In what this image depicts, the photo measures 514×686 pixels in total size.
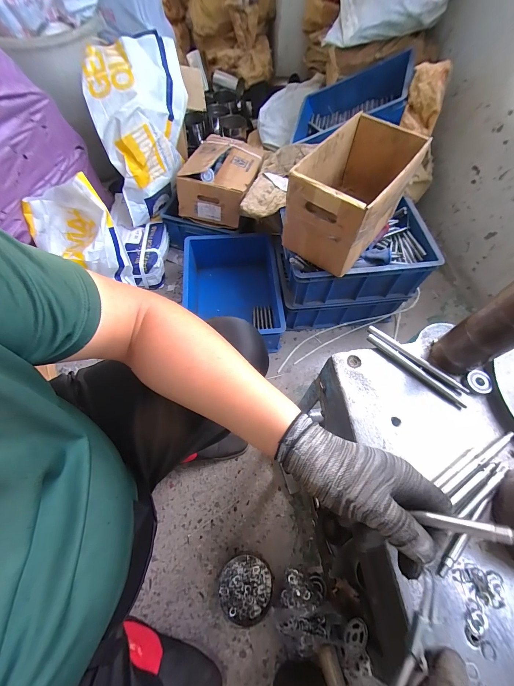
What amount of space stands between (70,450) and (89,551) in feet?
0.327

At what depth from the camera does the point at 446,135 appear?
1.031 meters

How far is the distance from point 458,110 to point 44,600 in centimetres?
156.9

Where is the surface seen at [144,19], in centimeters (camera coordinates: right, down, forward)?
(-40.6, -116.5, 101.6)

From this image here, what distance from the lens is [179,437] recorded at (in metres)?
0.425

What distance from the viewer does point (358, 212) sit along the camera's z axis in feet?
1.824

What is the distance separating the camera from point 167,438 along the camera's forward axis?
1.391 ft

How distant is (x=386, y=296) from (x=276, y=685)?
3.111 ft

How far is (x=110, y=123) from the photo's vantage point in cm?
82.8

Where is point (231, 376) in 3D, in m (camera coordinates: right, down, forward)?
(-0.028, 0.037, 0.308)

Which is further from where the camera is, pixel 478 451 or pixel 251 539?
pixel 251 539

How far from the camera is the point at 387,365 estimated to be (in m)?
0.438

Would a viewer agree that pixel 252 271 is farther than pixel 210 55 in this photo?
No

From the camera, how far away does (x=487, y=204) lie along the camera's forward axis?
95.5 cm

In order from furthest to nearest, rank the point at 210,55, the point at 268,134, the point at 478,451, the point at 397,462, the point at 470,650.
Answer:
the point at 210,55
the point at 268,134
the point at 478,451
the point at 470,650
the point at 397,462

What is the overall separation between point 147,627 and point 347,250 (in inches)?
35.95

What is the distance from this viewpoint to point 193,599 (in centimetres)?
64.8

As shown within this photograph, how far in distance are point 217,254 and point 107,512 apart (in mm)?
862

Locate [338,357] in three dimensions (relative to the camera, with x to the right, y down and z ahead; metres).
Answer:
(0.128, 0.023, 0.443)

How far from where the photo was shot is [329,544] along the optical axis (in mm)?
635

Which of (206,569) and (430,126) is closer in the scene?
(206,569)

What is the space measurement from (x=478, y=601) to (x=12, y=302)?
21.39 inches

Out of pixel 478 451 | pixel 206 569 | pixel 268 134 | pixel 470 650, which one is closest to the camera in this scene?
pixel 470 650
